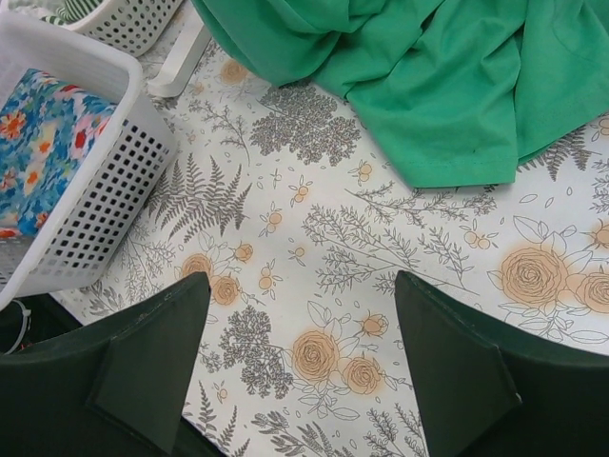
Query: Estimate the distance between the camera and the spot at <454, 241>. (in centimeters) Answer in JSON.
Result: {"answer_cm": 28.5}
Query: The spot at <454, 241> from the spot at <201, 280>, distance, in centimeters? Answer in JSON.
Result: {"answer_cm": 21.3}
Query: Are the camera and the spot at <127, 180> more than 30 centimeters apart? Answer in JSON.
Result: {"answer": true}
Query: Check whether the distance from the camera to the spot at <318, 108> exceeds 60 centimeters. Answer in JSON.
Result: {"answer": false}
